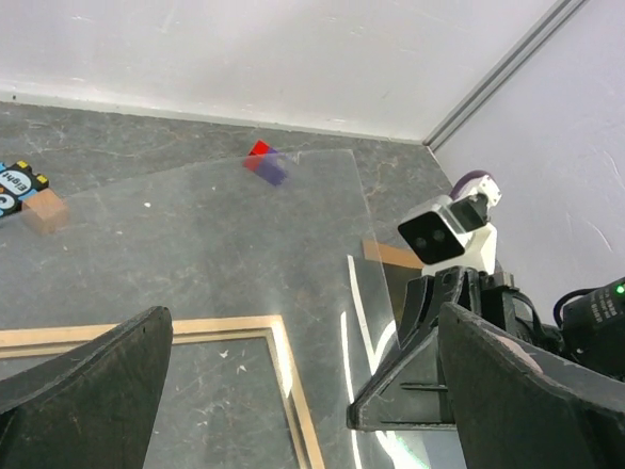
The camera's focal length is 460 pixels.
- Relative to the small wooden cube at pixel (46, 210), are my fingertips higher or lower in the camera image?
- lower
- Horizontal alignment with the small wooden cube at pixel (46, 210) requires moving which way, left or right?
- left
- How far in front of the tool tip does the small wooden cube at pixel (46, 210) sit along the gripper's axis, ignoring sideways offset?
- 0.246 m
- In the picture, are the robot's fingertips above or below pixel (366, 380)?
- above
